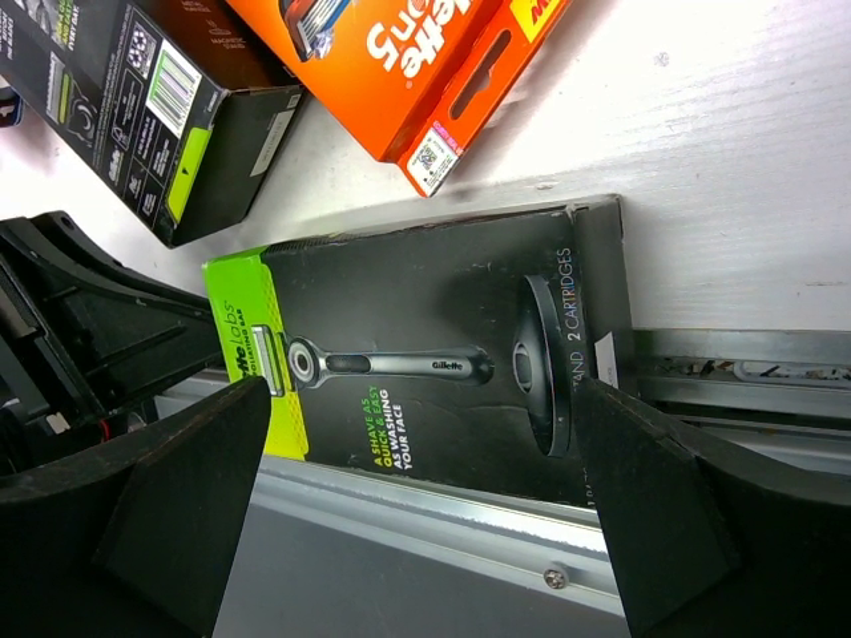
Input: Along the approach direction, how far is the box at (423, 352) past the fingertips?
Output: 3 cm.
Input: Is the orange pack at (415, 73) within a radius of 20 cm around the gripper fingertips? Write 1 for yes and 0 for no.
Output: 1
